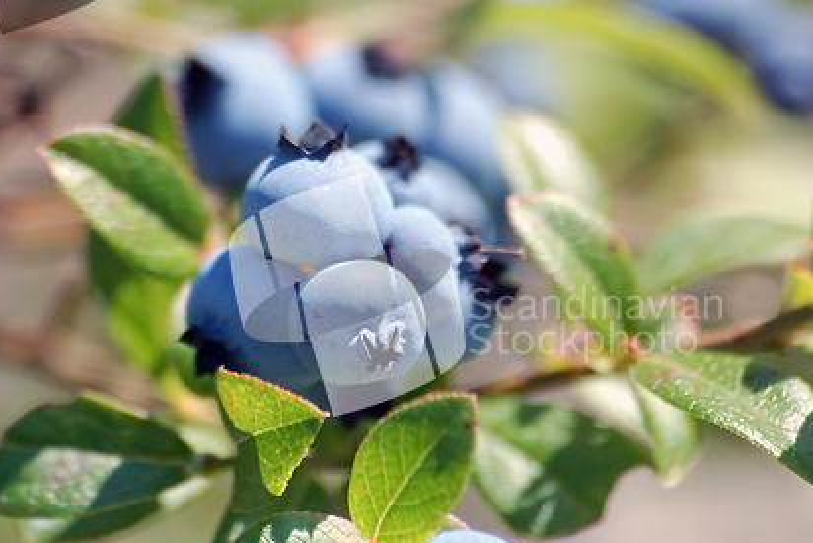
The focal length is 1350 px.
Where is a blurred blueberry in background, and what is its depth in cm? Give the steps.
Position in the image: (239, 105)
Opposite edges: (220, 186), (257, 34)
Apparent size = √((257 − 220)² + (186 − 34)²) = 156 px
Real size ≈ 1.2 cm
Depth = focal length × real size ÷ apparent size = 1350 × 1.2 ÷ 156 = 10.4 cm
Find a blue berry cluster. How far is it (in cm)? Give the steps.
Position in the image: (344, 212)
Opposite edges: (324, 54), (368, 382)
Apparent size = √((368 − 324)² + (382 − 54)²) = 331 px
Real size ≈ 1.9 cm
Depth = focal length × real size ÷ apparent size = 1350 × 1.9 ÷ 331 = 7.7 cm
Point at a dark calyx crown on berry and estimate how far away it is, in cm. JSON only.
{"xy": [484, 269], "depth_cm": 8.2}
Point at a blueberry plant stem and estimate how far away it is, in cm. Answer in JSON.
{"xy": [774, 326], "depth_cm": 9.0}
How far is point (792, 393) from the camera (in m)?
0.08
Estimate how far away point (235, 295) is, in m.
0.08
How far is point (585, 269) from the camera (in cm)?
9.1
